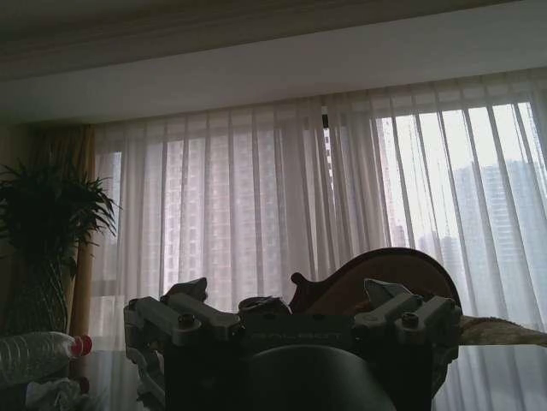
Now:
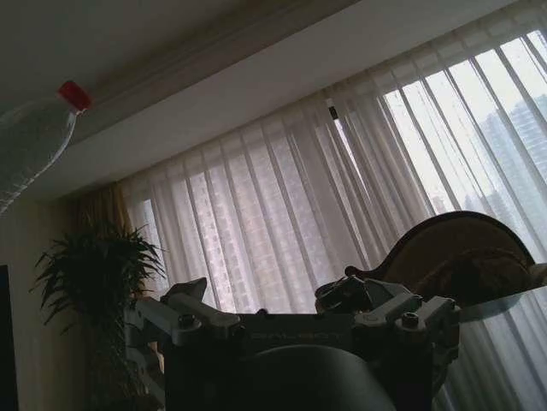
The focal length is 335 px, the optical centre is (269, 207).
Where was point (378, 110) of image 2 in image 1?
[367, 131]
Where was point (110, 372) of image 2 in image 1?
[31, 315]
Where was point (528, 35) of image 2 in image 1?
[519, 104]
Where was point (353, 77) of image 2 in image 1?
[353, 92]
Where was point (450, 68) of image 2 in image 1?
[444, 113]
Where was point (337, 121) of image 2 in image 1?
[326, 129]
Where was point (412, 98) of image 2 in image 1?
[401, 130]
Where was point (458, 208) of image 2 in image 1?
[412, 246]
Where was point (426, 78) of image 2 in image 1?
[420, 115]
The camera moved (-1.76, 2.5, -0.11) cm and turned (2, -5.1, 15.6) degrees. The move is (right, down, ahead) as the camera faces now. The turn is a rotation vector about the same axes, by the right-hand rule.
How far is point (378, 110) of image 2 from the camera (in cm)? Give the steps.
Match in image 1: (367, 131)
Lens distortion: small
With the camera's turn undone = (367, 131) rotated by (-2, 5.1, -15.6) degrees = (376, 113)
Disparity in y = 113 − 110 = 3 px, too small to triangulate
Depth ≈ 254.7 cm
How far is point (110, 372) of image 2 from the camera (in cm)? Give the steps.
Match in image 1: (31, 315)
Lens distortion: small
With the camera's turn undone = (31, 315) rotated by (-2, 5.1, -15.6) degrees = (107, 376)
Disparity in y = 376 − 372 = 4 px, too small to triangulate
Depth ≈ 208.7 cm
